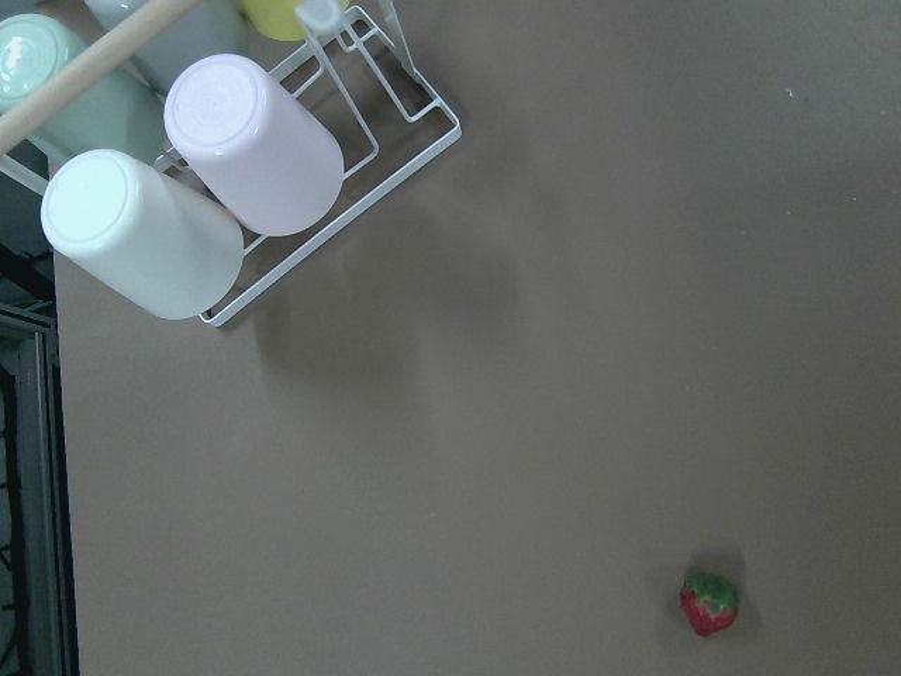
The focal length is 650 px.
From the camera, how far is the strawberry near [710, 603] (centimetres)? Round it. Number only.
37
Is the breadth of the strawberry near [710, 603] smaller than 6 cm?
yes
